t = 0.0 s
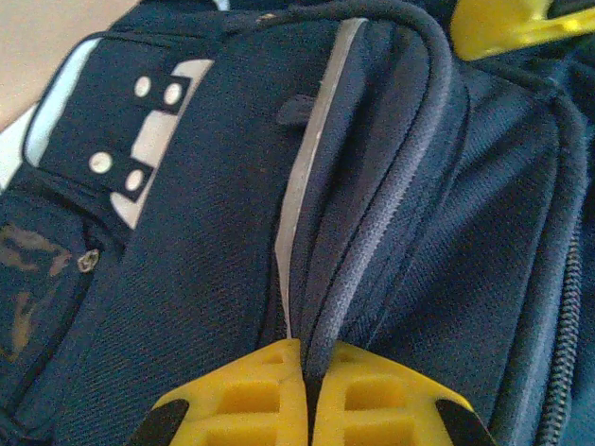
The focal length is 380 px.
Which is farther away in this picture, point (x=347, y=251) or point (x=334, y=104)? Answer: Point (x=334, y=104)
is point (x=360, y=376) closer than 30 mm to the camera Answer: No
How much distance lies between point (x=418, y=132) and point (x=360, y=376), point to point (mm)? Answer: 54 mm
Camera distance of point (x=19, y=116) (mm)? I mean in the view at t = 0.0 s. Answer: 383 mm
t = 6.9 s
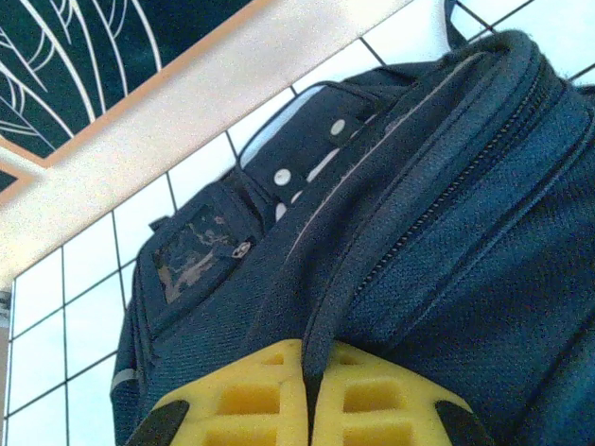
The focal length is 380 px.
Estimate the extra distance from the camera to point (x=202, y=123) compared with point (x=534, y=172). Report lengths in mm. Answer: 375 mm
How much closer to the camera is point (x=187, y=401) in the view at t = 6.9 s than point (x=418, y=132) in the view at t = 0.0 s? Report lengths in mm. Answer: 22 mm
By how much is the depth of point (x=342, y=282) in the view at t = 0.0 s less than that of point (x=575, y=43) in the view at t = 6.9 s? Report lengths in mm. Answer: 252 mm
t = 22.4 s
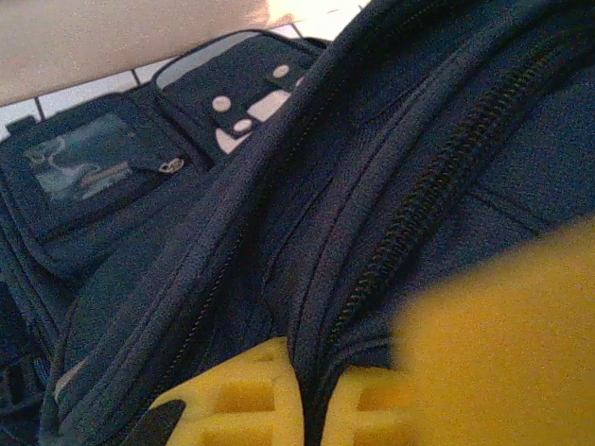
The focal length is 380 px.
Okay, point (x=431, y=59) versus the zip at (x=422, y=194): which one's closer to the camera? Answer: The zip at (x=422, y=194)
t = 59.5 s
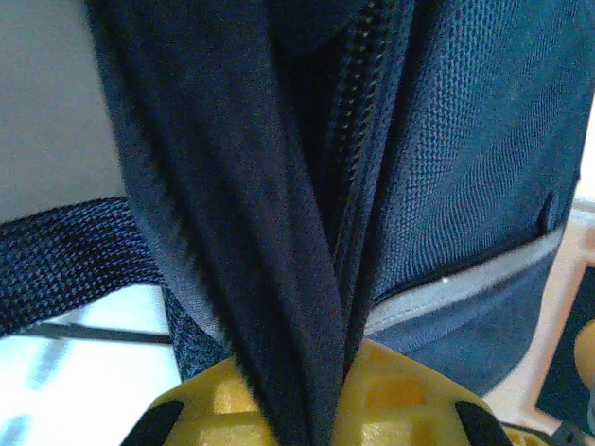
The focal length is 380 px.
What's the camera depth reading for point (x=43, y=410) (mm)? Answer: 97 mm
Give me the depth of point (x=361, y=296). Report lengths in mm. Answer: 87 mm
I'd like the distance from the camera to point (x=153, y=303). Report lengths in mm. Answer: 113 mm
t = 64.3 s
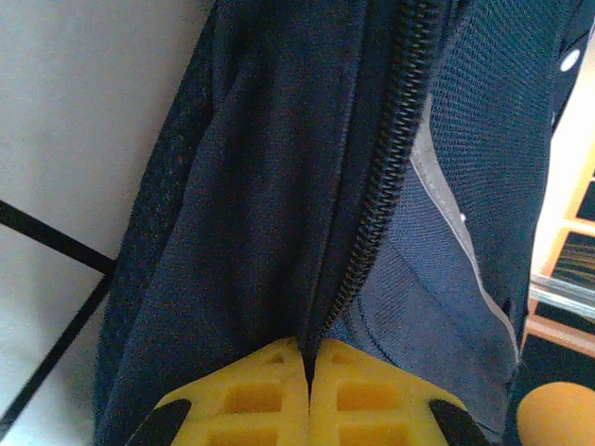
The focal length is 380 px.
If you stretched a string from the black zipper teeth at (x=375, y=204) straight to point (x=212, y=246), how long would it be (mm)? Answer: 41 mm
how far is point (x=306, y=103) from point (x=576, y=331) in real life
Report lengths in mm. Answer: 930 mm
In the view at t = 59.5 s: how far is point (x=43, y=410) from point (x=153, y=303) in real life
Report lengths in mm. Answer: 37 mm
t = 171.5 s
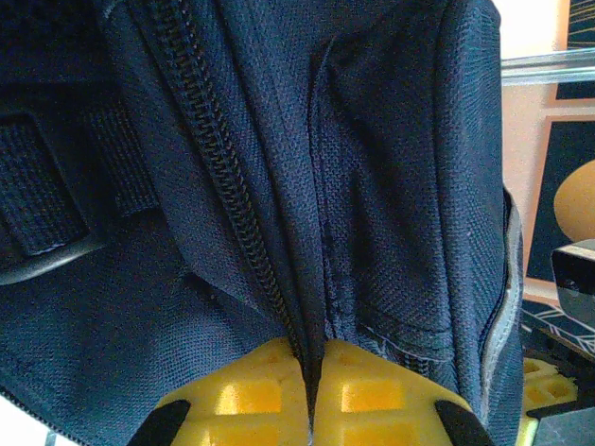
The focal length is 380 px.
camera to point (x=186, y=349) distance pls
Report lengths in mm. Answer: 115 mm
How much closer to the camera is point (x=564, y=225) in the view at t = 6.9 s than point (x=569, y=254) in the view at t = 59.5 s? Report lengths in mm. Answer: 672 mm
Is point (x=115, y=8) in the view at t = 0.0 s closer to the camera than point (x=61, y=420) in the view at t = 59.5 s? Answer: No
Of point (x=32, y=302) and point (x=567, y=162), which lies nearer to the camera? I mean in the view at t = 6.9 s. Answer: Point (x=567, y=162)
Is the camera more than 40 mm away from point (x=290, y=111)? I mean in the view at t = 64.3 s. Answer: Yes
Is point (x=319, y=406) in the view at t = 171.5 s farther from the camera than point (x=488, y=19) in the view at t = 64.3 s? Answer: No
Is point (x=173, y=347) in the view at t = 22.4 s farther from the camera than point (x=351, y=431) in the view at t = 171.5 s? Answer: Yes
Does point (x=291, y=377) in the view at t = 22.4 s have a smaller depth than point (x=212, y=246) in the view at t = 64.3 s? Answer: Yes
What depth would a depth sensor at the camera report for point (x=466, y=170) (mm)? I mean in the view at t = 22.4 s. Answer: 72 mm
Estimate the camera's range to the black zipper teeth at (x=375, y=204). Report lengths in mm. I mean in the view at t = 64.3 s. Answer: 76 mm
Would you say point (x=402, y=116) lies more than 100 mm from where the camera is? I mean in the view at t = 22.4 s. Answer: No
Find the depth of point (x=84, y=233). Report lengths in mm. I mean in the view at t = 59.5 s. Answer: 88 mm
